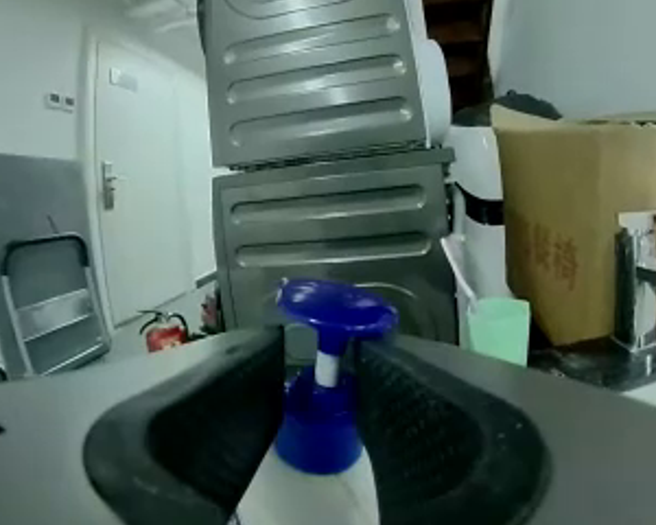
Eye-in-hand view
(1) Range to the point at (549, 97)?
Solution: 1.34 meters.
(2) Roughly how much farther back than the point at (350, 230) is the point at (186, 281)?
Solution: 2.26 meters.
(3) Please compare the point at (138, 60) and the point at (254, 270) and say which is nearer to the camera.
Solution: The point at (254, 270).
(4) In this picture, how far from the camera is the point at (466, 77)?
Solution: 1.97 meters.
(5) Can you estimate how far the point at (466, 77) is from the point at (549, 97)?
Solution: 0.81 meters.
